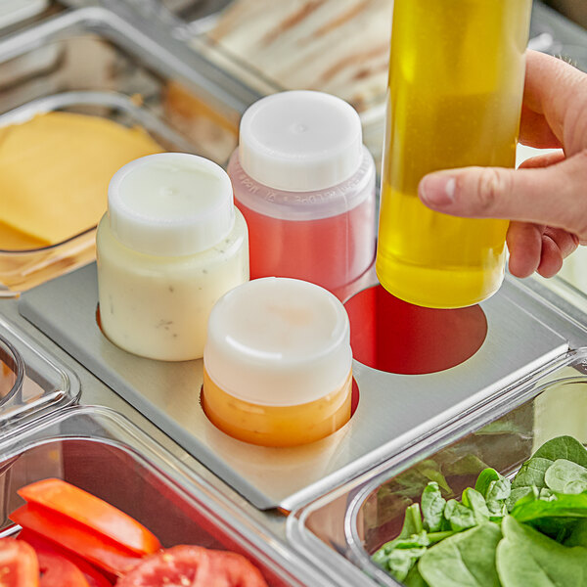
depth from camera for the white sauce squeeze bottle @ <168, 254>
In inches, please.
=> 26.2in
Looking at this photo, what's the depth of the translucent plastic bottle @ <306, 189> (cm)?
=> 70.0cm
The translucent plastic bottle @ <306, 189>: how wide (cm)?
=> 6.2cm
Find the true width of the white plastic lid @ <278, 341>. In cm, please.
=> 5.8cm
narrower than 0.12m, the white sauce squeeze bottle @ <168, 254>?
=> yes
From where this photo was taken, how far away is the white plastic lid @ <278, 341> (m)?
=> 0.642m
